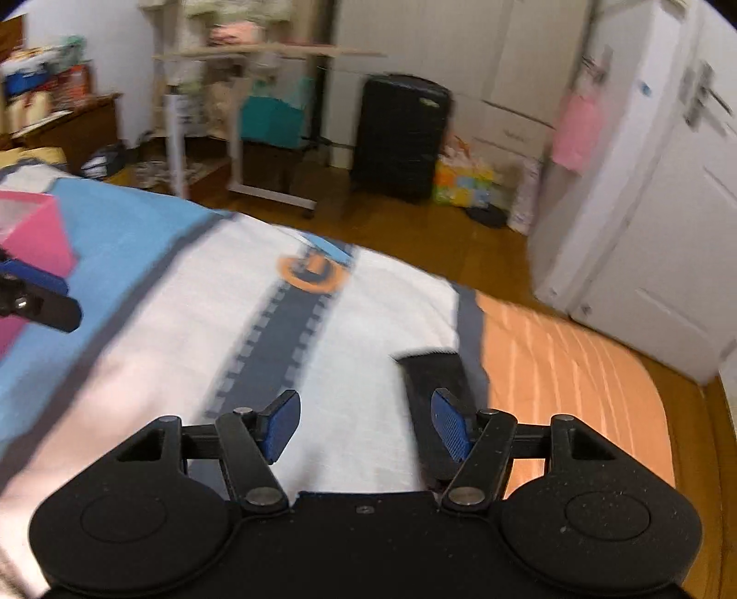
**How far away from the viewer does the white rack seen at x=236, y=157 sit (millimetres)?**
1174

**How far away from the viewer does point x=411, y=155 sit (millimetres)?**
1291

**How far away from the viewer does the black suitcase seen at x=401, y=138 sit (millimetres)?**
1249

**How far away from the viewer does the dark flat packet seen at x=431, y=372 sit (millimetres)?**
280

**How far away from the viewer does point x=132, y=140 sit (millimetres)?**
1369

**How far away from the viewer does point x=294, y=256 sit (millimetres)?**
396

